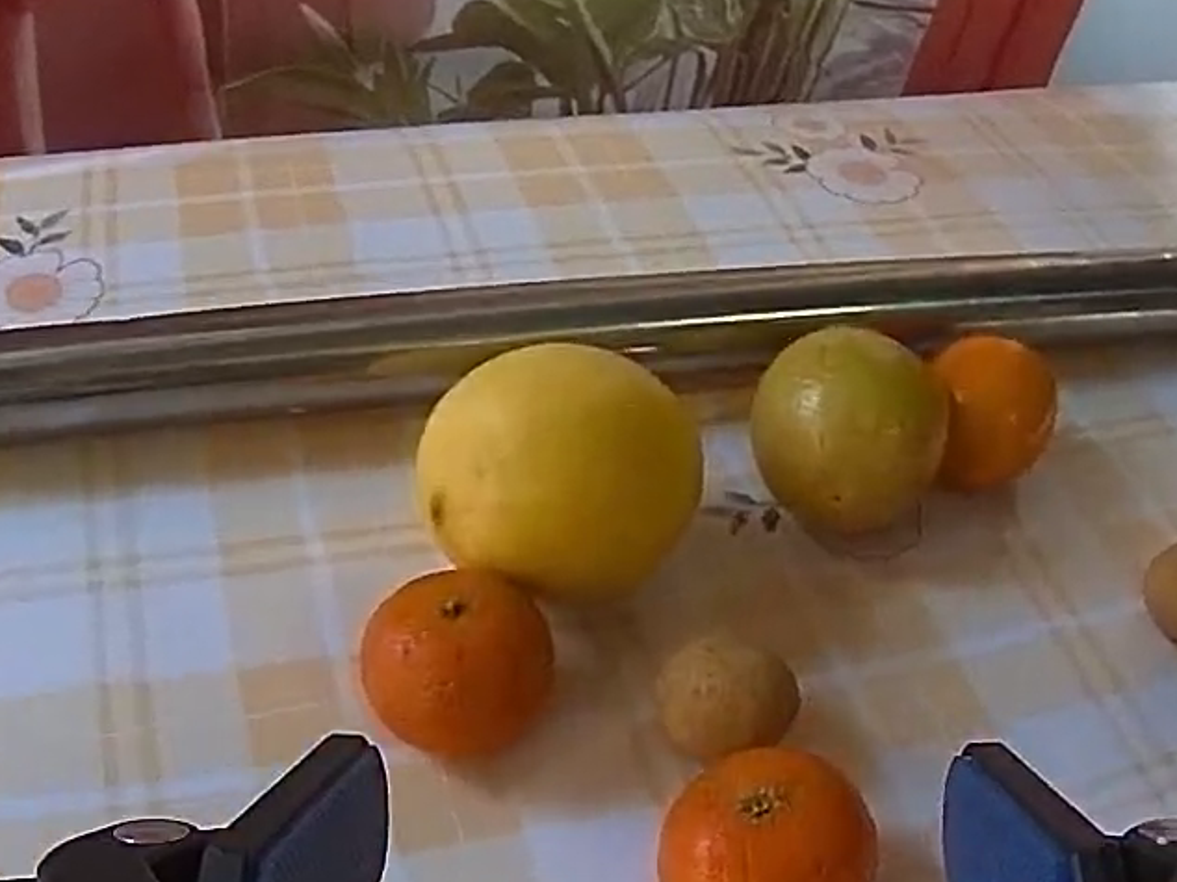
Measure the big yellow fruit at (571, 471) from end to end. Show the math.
True size ≈ 5.8 cm
Edges: (428, 418), (692, 517)
Size in pixels = √((692 - 428)² + (517 - 418)²) = 282 px
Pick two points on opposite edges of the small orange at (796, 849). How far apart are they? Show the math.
True size ≈ 3.9 cm
Edges: (658, 849), (877, 849)
Size in pixels = 877 - 658 = 219 px
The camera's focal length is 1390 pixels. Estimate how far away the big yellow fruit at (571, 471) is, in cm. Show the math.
Distance = focal length × true size / size in pixels = 1390 × 5.8 / 282 = 28.6 cm
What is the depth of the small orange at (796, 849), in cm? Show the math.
Distance = focal length × true size / size in pixels = 1390 × 3.9 / 219 = 24.8 cm
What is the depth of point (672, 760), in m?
0.276
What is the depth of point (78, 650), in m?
0.271
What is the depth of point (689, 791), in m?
0.246
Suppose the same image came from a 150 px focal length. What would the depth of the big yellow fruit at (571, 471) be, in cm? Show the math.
Distance = focal length × true size / size in pixels = 150 × 5.8 / 282 = 3.1 cm
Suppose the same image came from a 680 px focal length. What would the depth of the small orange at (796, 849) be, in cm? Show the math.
Distance = focal length × true size / size in pixels = 680 × 3.9 / 219 = 12.1 cm
